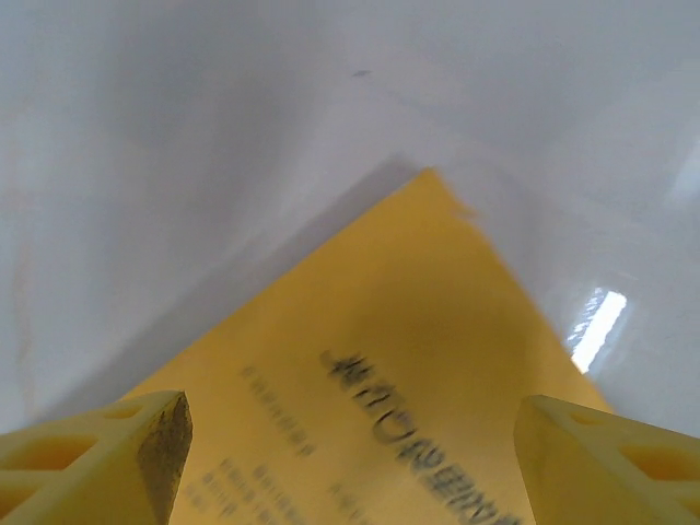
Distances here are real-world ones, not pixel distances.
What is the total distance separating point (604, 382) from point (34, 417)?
18.9 cm

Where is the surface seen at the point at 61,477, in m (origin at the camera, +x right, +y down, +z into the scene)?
(-0.040, 0.030, 0.060)

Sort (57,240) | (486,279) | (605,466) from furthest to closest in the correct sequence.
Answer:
(57,240)
(486,279)
(605,466)

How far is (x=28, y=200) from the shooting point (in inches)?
5.79

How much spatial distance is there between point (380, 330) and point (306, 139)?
0.207 feet

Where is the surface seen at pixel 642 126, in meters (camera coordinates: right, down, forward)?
(0.084, -0.039, 0.121)

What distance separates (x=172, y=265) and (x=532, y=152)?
0.118 metres

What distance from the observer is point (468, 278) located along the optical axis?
11.4cm

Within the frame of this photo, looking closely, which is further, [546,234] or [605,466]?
[546,234]

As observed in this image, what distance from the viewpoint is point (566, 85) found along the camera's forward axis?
0.123 m

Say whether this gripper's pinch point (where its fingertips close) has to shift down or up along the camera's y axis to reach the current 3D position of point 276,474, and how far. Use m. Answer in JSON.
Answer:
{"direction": "down", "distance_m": 0.027}

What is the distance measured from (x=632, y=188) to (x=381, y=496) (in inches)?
4.46

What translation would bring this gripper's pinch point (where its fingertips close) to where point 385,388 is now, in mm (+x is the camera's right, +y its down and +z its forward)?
(9, 1, 24)

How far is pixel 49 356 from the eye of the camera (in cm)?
14.9

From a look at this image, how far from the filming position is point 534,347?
0.114 metres

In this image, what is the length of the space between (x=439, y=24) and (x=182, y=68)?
0.268ft

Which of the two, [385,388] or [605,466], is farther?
[385,388]

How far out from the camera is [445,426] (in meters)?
0.117

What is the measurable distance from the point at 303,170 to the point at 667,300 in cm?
11.4

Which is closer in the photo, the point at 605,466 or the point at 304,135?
the point at 605,466

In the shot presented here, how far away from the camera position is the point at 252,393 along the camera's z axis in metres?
0.122

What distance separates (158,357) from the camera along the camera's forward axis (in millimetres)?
144

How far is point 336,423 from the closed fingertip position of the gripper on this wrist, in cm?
2.9

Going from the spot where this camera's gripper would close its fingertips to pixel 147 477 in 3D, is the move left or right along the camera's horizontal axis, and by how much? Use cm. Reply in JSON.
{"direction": "left", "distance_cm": 3.8}

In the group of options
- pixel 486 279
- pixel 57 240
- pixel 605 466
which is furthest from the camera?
pixel 57 240

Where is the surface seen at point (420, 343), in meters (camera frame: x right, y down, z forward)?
(0.020, 0.022, 0.117)

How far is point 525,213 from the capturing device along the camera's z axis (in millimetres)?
126
